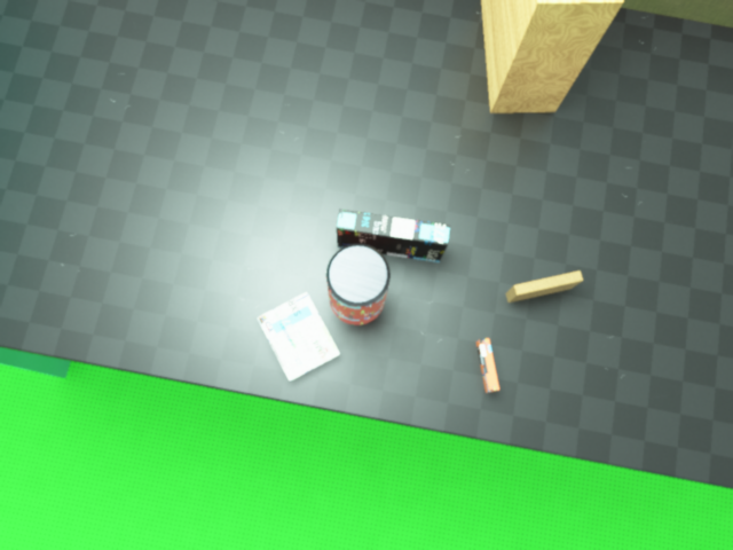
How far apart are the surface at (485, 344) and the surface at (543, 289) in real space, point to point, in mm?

91 mm.

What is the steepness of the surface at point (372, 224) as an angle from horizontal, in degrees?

0°.

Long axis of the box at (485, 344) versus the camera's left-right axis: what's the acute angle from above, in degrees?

81°.

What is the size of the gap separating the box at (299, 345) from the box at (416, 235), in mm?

67 mm.

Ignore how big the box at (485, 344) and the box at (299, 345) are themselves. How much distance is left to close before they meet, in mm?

160 mm.

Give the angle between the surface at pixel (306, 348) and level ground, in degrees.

0°.

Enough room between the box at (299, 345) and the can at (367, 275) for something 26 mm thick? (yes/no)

No.

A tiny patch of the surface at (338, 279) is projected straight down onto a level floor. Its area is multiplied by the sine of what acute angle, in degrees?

90°.

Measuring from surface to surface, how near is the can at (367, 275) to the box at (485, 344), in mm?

116 mm.

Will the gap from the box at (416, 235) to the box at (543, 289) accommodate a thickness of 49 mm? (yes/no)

Yes.

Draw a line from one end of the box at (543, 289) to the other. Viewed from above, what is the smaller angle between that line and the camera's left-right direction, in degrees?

13°.

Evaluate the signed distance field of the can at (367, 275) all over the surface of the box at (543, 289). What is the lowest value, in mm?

144 mm.

